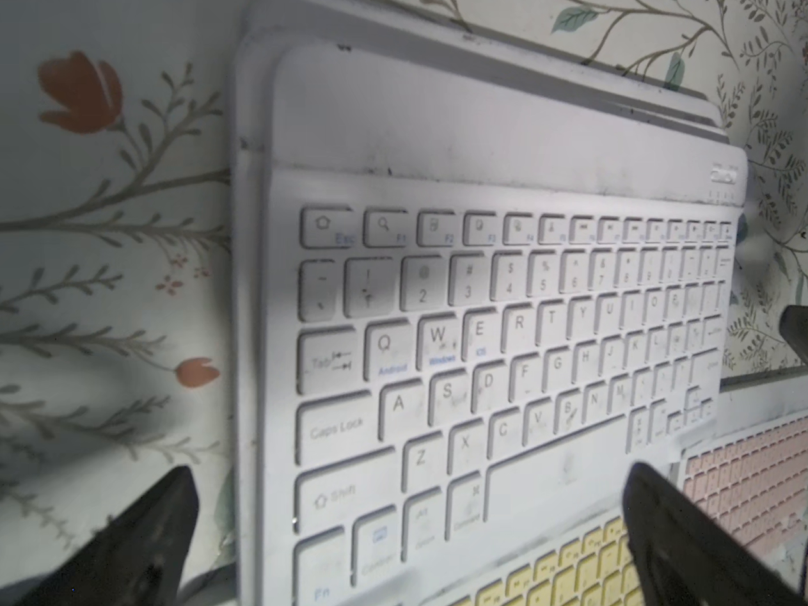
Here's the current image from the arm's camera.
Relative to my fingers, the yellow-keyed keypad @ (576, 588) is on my right.
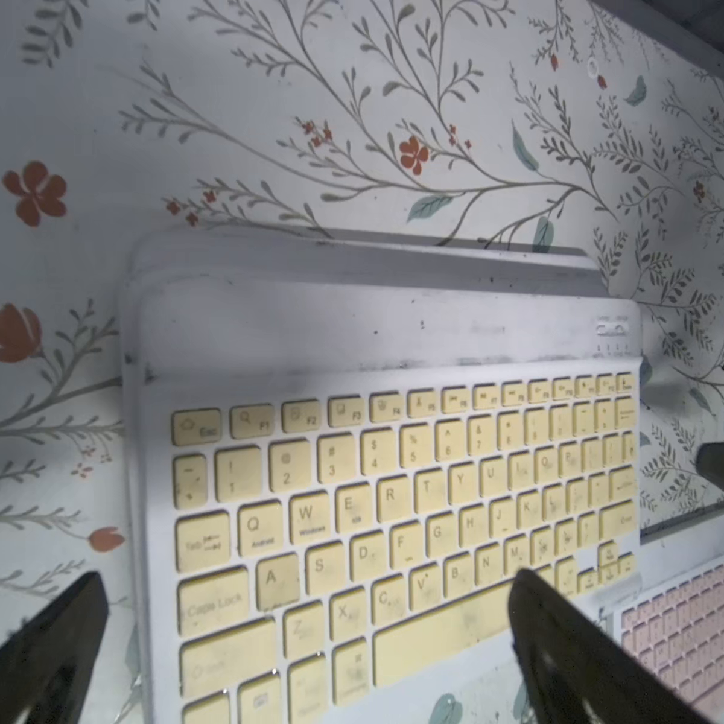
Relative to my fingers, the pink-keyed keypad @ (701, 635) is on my right.
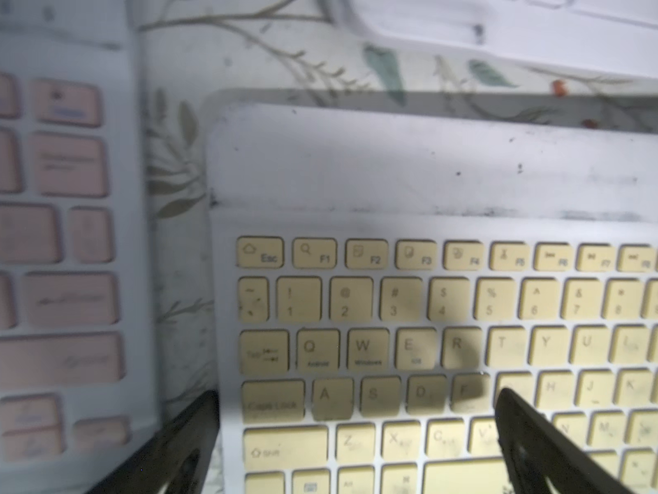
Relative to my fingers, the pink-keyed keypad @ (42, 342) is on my left.
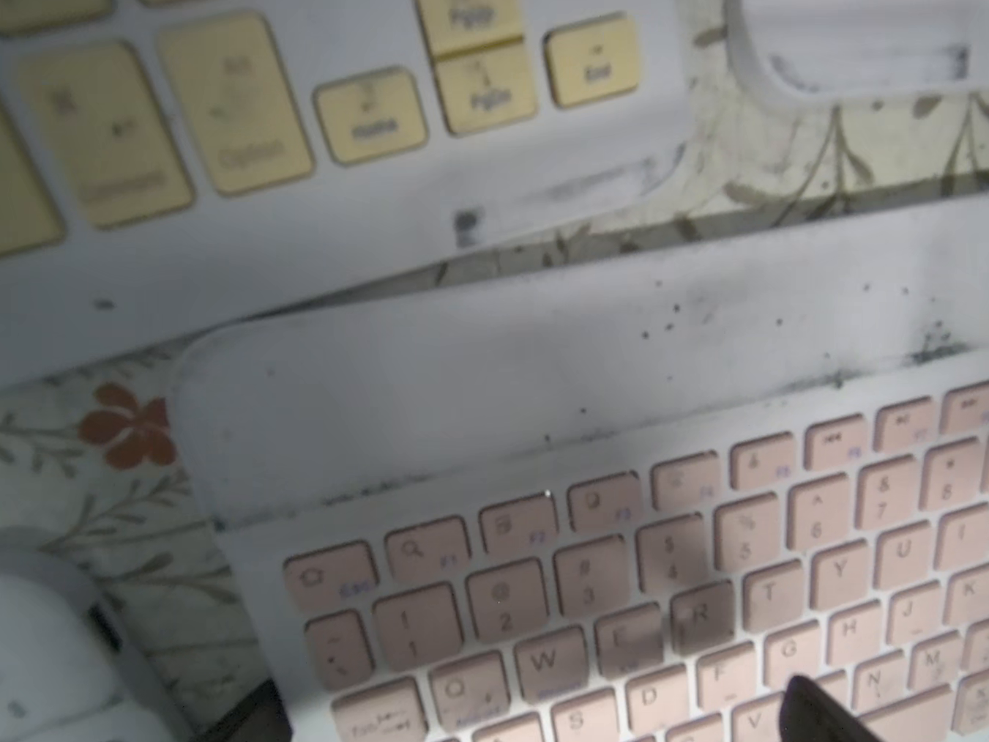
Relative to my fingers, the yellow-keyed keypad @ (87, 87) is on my left.
